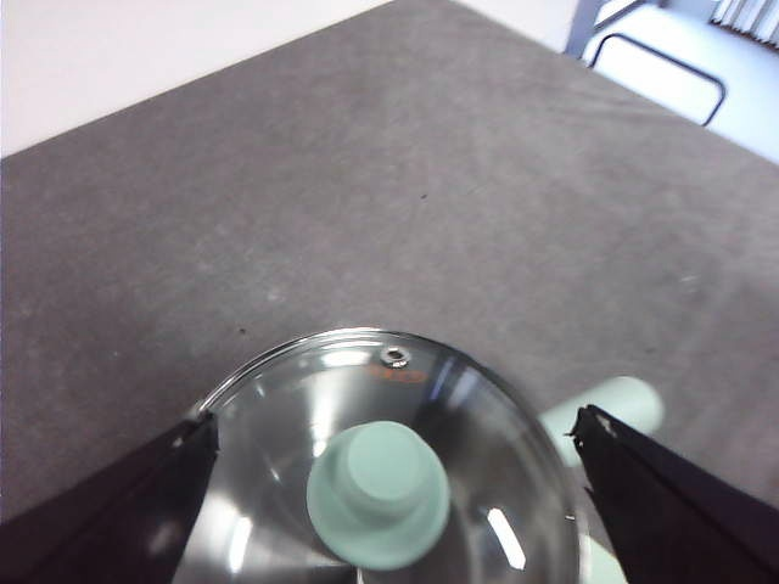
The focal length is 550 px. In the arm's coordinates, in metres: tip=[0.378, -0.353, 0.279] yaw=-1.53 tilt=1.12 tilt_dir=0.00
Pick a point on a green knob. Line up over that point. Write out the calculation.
Green knob: pixel (376, 493)
Going straight down, the gripper lands at: (384, 551)
Gap right in the picture: about -0.004 m
Gap up in the picture: about 0.010 m
Picture right, in the arm's axes = (cos(yaw), sin(yaw)) = (cos(-1.53), sin(-1.53)) = (0.041, -0.999)
Picture up, in the arm's axes = (-sin(yaw), cos(yaw)) = (0.999, 0.041)
Move = gap right * picture right + gap up * picture up = -0.004 * (0.041, -0.999) + 0.010 * (0.999, 0.041) = (0.010, 0.004) m
Goal = tip + move = (0.378, -0.353) + (0.010, 0.004) = (0.388, -0.349) m
Length of the move = sqrt(0.010^2 + 0.004^2) = 0.011 m
Lined up to begin with (within 0.02 m)? 0.011 < 0.02, so yes
